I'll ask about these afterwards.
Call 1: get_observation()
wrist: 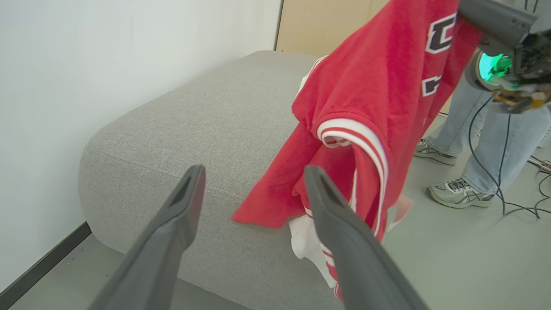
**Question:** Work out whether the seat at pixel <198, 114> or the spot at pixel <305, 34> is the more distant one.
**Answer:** spot at pixel <305, 34>

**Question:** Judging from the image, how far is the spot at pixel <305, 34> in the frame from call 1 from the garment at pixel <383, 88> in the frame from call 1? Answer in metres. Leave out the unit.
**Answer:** 1.476

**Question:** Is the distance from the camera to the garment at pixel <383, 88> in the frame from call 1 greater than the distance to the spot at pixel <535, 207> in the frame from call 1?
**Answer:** Nope.

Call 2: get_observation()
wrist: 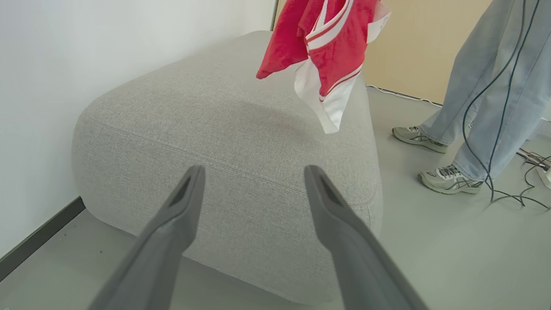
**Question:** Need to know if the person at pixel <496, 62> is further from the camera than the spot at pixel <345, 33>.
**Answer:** Yep.

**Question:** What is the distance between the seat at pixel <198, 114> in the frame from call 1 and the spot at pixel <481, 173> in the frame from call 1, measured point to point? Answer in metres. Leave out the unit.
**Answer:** 0.973

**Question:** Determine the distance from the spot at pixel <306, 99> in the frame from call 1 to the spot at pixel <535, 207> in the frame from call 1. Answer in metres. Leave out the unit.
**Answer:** 1.252

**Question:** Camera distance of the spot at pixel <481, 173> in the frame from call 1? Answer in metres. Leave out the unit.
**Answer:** 0.895

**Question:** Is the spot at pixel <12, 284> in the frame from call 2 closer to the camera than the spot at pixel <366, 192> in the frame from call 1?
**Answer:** Nope.

